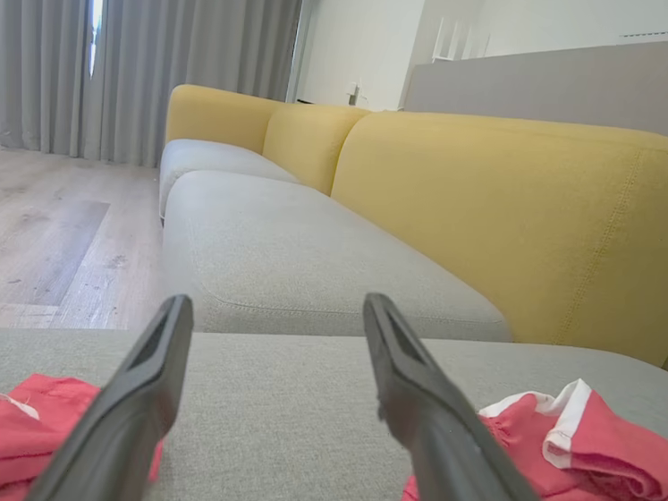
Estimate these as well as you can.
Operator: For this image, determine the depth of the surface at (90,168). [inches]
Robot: Somewhere near 111.6 in.
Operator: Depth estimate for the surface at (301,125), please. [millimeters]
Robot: Roughly 2096 mm from the viewpoint.
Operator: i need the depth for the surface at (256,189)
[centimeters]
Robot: Roughly 124.8 cm from the viewpoint.
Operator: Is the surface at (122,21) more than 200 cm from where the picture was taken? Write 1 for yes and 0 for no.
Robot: 1
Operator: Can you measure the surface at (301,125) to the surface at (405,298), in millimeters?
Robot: approx 1550 mm
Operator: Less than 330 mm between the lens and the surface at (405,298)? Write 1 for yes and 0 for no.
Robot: 0
